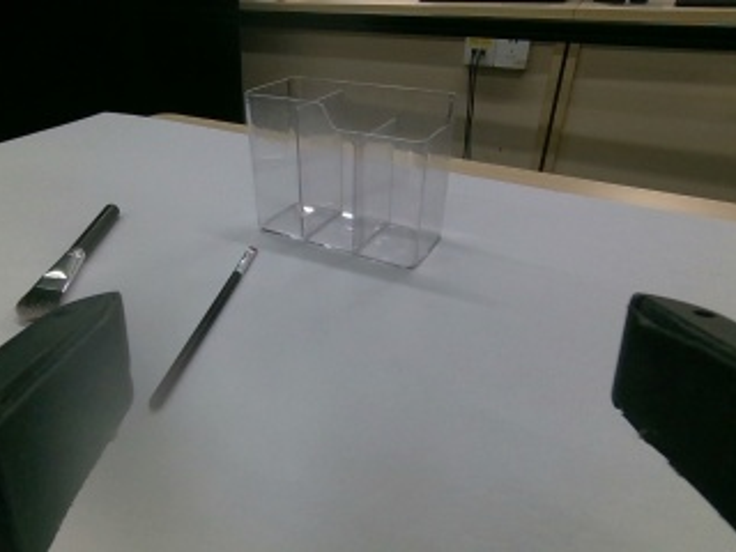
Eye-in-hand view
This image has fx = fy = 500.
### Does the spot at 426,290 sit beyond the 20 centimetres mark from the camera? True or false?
true

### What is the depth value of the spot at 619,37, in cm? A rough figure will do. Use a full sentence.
Relative to the camera, the spot at 619,37 sits at a depth of 99 centimetres.

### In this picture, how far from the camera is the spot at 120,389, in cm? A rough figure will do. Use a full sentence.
The camera sees the spot at 120,389 at a depth of 8 centimetres.

